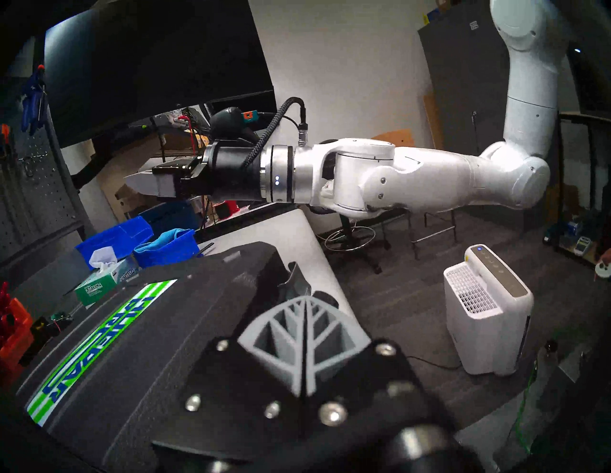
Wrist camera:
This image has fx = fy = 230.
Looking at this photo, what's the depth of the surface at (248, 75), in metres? 0.644 metres.
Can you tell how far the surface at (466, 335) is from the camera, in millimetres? 823 millimetres.
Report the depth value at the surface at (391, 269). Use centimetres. 179.7 centimetres.
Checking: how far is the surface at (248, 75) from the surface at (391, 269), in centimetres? 161.3 centimetres.
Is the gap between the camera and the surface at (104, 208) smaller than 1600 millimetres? Yes.
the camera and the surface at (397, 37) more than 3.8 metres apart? No.
